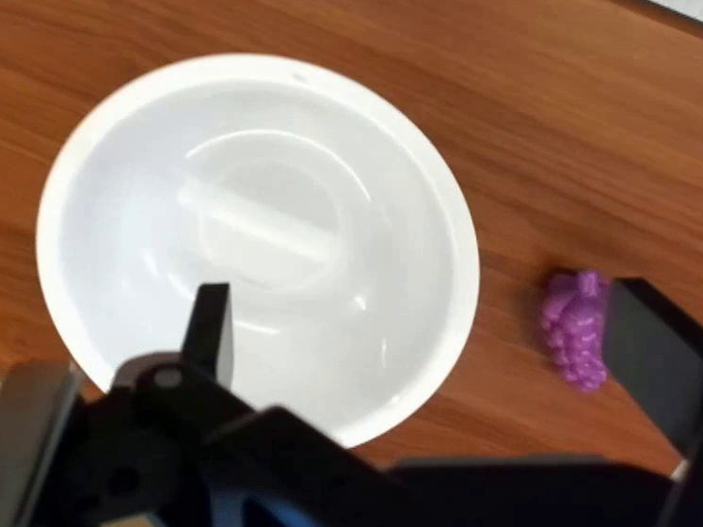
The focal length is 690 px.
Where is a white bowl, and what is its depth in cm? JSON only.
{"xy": [282, 169], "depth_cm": 38.2}
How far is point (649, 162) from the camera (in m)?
0.36
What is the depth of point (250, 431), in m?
0.09
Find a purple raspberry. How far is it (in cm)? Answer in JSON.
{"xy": [576, 329], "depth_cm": 35.8}
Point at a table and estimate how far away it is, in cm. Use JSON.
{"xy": [604, 103], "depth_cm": 35.6}
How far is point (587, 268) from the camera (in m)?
0.39
